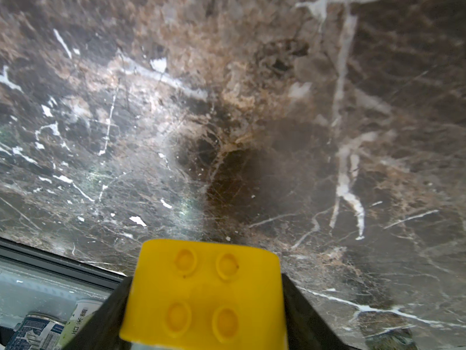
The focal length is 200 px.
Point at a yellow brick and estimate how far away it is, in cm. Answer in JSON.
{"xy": [206, 297], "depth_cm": 6.9}
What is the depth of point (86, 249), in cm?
20.2
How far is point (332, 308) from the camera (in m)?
0.218
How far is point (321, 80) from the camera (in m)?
0.081
